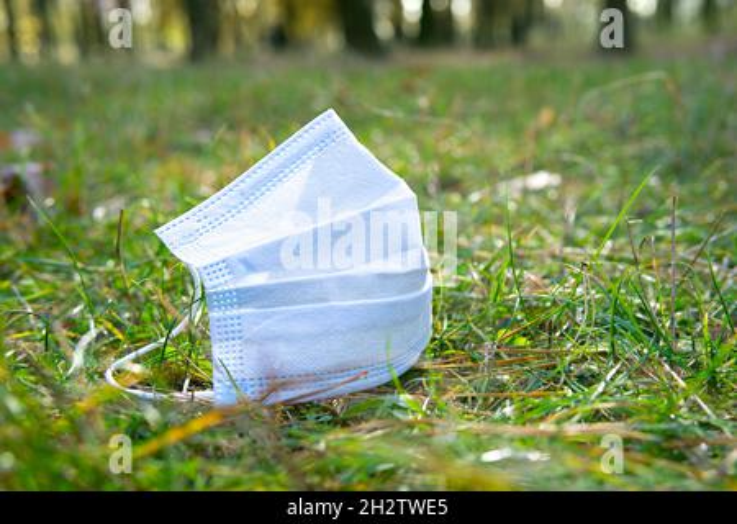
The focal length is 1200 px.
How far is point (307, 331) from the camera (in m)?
0.501
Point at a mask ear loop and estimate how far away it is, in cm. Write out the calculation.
Location: (161, 343)
Opposite edges: (138, 397), (200, 279)
Size in the image = √((200 − 138)² + (397 − 279)²) = 133 px
Actual size ≈ 6.3 cm
Distance from the camera = focal length × actual size ÷ size in the image = 1200 × 6.3 ÷ 133 = 56.8 cm
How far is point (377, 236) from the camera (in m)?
0.520
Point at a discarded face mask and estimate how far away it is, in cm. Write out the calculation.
Location: (307, 274)
Opposite edges: (235, 402), (369, 153)
Size in the image = √((369 − 235)² + (402 − 153)²) = 283 px
Actual size ≈ 12.0 cm
Distance from the camera = focal length × actual size ÷ size in the image = 1200 × 12.0 ÷ 283 = 50.9 cm
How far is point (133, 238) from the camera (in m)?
0.729
